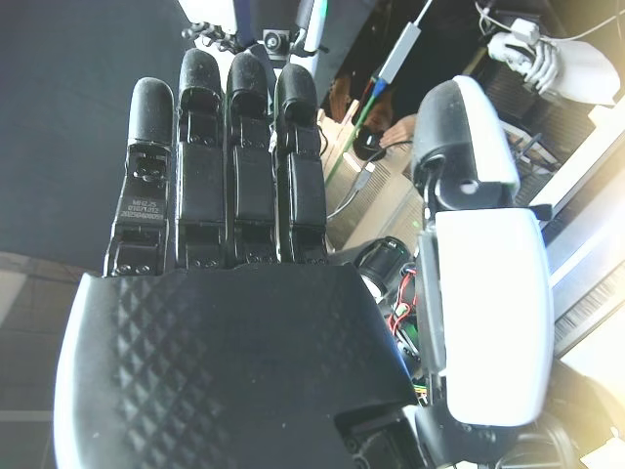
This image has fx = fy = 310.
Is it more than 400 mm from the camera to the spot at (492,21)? yes
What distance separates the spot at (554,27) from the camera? 691 mm
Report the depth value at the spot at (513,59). 825 mm
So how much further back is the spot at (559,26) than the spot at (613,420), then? 387 mm
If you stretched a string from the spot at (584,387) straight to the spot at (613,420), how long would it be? 37 mm
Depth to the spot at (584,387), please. 321 mm
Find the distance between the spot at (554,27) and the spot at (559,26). 11 mm
